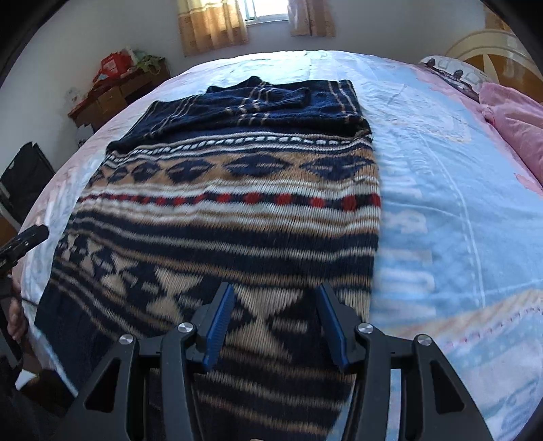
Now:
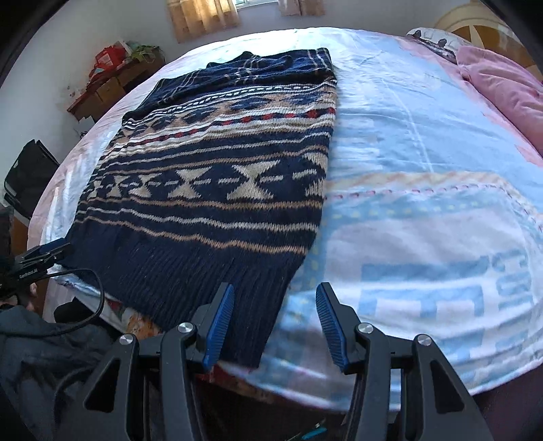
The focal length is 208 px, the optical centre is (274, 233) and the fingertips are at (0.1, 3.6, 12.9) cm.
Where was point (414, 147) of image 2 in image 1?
[470, 266]
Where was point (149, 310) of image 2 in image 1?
out of view
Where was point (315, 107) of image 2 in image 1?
[353, 190]
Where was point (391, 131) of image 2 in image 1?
[446, 238]
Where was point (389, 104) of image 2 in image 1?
[440, 186]
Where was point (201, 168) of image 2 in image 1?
[189, 276]
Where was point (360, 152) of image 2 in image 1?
[412, 284]
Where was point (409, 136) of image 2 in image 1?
[465, 246]
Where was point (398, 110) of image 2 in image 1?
[453, 199]
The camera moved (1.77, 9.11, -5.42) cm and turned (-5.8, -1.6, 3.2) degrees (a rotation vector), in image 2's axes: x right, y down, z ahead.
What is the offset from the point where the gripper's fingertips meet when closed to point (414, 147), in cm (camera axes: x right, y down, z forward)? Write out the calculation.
Same point in image 1: (470, 266)
Lens distortion: too large to triangulate
Estimated depth: about 15.6 cm
Right of the camera: about 13.7 cm
Down from the camera: about -8.4 cm
From the fingertips = (right, down, depth) - fingertips = (13.7, -8.4, 15.6) - (0.1, 3.6, 12.9) = (13.6, -12.0, 2.7) cm
Would the fingertips close on that exact spot? no
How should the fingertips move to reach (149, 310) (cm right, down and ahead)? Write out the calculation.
Same point in image 1: out of view, so can't triangulate
Estimated depth: about 13.5 cm
Right of the camera: about -9.9 cm
Down from the camera: about 6.2 cm
From the fingertips = (right, down, depth) - fingertips = (-9.9, 6.2, 13.5) - (0.1, 3.6, 12.9) = (-10.0, 2.6, 0.6) cm
Would the fingertips close on that exact spot? no
